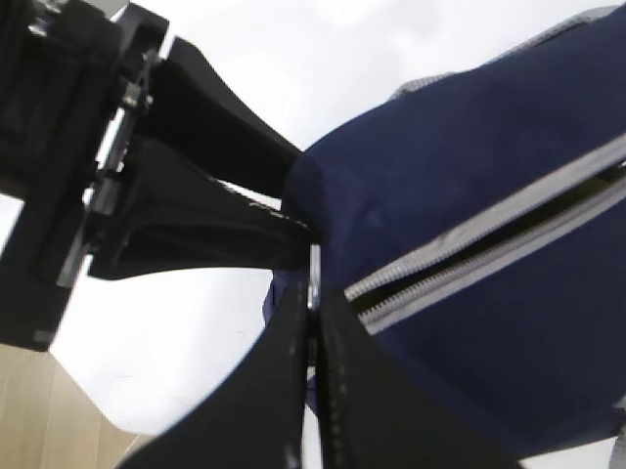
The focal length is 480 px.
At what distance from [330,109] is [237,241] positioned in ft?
1.148

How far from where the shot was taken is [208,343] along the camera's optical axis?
16.00 inches

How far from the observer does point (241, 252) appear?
16.5 centimetres

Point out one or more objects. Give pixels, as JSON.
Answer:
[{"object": "zipper teeth", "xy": [469, 263]}]

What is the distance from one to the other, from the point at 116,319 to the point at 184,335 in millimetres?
73

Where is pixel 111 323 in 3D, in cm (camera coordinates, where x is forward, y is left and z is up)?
(44.0, 18.5, -9.8)

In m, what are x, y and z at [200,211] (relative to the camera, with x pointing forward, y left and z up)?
(0.149, 0.036, 0.002)

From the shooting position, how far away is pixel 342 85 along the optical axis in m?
0.498

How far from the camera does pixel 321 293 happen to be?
0.361 ft

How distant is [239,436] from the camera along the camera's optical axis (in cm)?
6.2

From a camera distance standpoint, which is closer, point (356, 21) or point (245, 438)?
point (245, 438)

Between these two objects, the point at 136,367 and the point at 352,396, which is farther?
the point at 136,367

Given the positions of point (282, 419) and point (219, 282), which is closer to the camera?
point (282, 419)

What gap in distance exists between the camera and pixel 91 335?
44.1 centimetres

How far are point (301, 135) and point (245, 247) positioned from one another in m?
0.332

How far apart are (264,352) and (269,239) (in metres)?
0.077

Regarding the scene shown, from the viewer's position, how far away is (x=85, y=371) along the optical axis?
425mm

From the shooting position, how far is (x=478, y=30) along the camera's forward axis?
486mm
